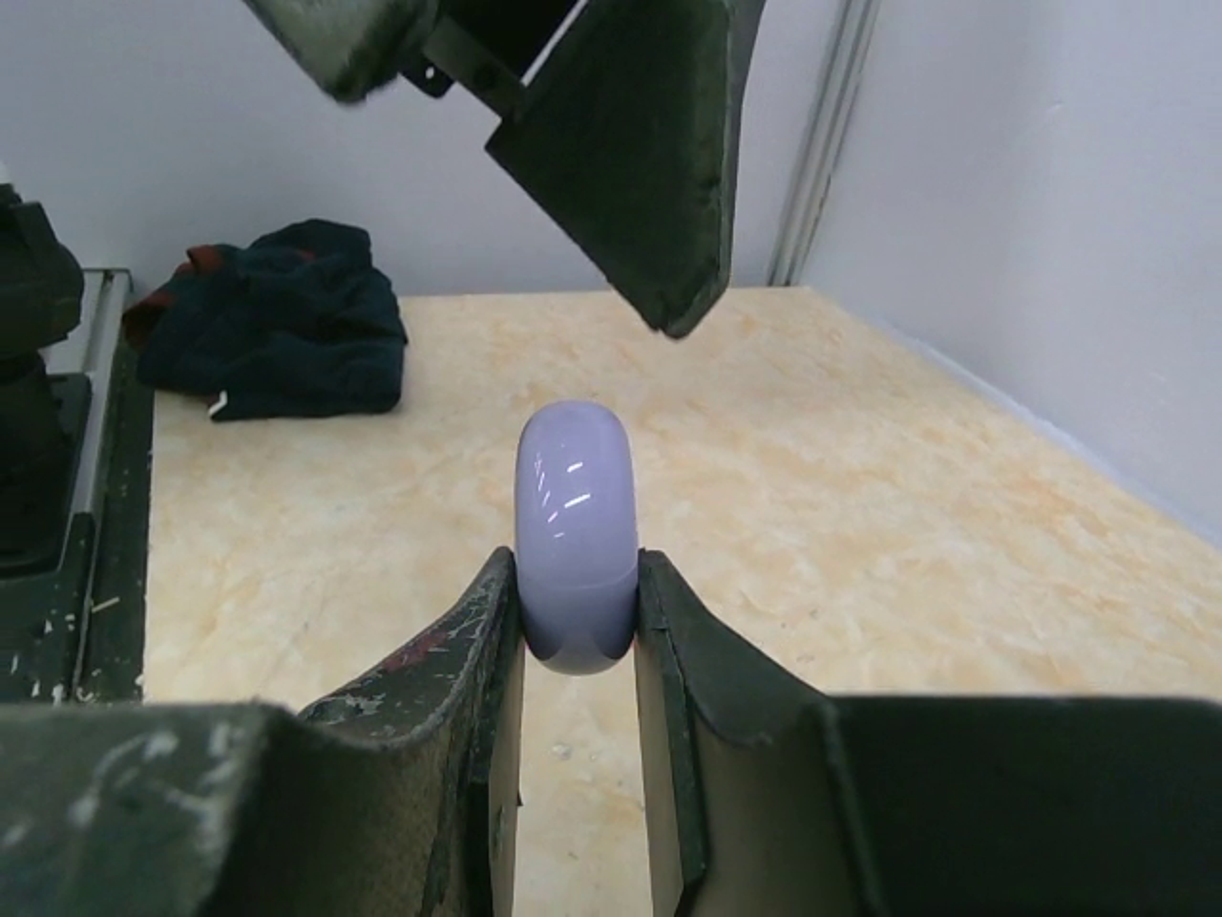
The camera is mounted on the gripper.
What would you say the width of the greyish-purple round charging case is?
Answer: 2.0 cm
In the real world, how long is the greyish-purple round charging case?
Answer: 4.8 cm
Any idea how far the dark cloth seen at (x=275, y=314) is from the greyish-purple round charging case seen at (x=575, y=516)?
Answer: 48.7 cm
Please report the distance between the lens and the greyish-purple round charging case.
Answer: 12.1 cm
